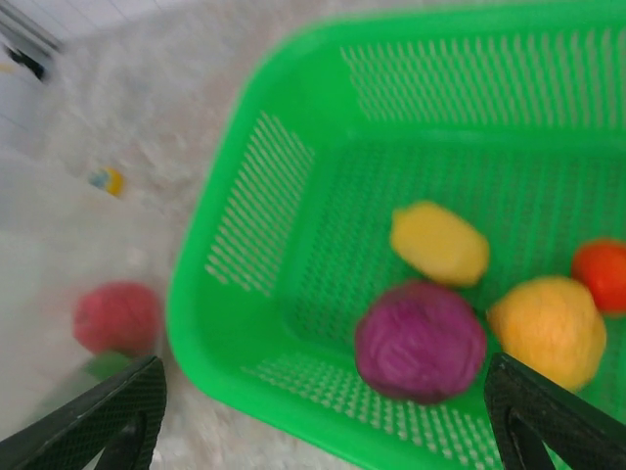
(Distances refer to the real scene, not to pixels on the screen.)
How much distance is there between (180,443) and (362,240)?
236mm

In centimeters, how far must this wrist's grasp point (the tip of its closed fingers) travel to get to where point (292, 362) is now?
17.8

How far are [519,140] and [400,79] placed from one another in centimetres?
10.1

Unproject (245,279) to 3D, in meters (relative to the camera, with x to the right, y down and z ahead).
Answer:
(-0.056, 0.034, 0.298)

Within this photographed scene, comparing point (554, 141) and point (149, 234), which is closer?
point (554, 141)

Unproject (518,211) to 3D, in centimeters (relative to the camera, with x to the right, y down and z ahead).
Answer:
(14.4, -1.8, 27.1)

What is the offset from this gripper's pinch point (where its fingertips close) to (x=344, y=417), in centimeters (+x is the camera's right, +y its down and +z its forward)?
(1.2, 5.9, 10.2)

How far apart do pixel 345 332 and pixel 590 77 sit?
0.23 meters

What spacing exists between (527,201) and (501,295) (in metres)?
0.07

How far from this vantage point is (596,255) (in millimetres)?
217

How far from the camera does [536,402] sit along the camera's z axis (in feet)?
0.24

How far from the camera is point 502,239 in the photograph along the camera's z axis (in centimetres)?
27.0

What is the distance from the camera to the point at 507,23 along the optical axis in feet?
0.72

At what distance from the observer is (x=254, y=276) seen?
0.30 meters

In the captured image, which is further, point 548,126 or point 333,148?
point 333,148

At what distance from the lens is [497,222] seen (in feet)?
0.90

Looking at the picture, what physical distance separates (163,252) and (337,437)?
0.958 feet

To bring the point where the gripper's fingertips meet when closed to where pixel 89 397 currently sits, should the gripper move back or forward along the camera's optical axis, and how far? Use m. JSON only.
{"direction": "back", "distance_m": 0.024}

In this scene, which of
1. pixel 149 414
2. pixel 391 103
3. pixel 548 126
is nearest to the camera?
pixel 149 414

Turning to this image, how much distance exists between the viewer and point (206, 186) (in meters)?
0.27

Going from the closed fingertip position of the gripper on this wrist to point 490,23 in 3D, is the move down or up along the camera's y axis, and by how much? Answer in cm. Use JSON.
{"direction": "up", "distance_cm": 16.0}

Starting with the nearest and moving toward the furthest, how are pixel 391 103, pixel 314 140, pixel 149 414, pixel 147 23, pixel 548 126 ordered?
pixel 149 414, pixel 548 126, pixel 391 103, pixel 314 140, pixel 147 23

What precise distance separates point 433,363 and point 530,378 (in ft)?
0.46

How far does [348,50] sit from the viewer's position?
27.5 centimetres

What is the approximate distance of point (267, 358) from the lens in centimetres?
26.0

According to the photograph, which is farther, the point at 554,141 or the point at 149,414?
the point at 554,141

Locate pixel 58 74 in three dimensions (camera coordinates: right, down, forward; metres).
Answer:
(-0.431, -0.268, 0.630)
